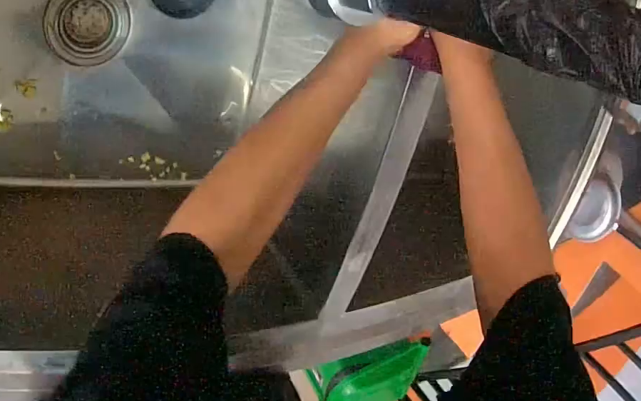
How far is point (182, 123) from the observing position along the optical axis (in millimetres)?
617

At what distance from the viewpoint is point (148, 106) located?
0.575m

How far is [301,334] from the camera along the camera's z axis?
0.521 m

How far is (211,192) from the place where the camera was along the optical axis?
291 millimetres

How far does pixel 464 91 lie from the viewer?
0.341 metres

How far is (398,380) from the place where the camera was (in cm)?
160.6

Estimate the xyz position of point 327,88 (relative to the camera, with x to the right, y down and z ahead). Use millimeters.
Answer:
(6, -81, 315)

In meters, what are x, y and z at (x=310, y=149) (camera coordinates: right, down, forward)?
(-0.008, -0.037, 0.318)

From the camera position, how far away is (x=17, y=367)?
341 mm

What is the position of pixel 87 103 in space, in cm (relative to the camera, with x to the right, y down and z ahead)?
(-31.3, -12.6, 51.9)

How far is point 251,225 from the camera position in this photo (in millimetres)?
300

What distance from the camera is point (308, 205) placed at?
43.4 centimetres
